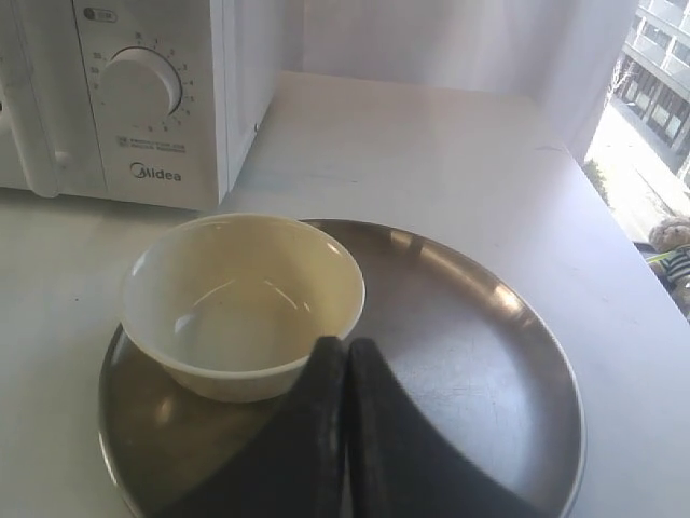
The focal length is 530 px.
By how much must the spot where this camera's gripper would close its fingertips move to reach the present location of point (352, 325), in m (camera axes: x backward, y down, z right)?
(-0.146, 0.013, 0.005)

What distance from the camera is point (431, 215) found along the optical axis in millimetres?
458

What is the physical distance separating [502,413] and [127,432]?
192 mm

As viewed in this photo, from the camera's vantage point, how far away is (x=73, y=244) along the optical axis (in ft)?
1.241

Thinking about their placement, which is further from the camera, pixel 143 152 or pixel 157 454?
pixel 143 152

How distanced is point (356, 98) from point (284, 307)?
1.301ft

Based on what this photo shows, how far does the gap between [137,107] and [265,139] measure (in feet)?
0.724

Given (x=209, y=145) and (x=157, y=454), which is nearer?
(x=157, y=454)

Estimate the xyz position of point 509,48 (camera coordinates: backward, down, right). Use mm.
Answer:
(-703, -247, 218)

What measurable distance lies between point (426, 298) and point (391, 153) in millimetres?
227

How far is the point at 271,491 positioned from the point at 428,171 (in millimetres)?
480

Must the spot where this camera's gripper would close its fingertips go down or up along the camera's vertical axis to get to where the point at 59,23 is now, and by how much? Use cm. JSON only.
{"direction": "up", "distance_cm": 15.6}

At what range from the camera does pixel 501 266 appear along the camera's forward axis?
407 mm

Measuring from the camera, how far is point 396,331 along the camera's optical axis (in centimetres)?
33.2

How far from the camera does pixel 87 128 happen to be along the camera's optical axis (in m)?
0.353

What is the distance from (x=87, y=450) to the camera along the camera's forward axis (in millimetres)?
255

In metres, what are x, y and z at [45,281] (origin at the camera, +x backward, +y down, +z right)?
(-0.346, 0.029, -0.192)

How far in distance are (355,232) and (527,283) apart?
132 mm

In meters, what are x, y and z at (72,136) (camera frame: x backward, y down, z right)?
(-0.355, -0.066, -0.180)

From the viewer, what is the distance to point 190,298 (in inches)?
12.50

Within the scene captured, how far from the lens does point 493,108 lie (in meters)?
0.679

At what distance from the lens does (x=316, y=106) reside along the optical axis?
630 mm

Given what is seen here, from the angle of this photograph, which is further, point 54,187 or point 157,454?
point 54,187

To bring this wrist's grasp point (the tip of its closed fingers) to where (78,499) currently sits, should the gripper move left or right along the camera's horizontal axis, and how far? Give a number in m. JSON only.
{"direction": "left", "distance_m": 0.116}

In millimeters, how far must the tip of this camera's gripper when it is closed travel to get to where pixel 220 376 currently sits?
130
